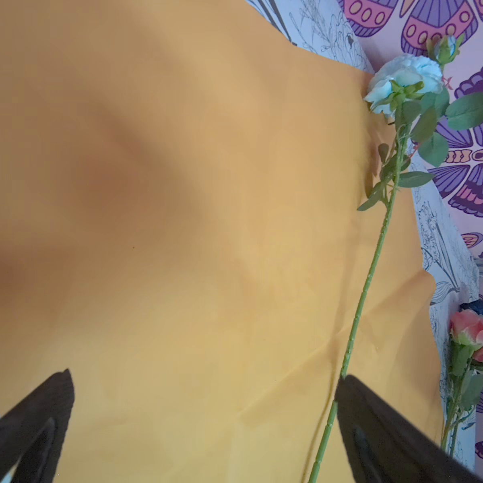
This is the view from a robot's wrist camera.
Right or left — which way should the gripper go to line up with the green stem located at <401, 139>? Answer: right
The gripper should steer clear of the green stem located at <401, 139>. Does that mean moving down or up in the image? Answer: down
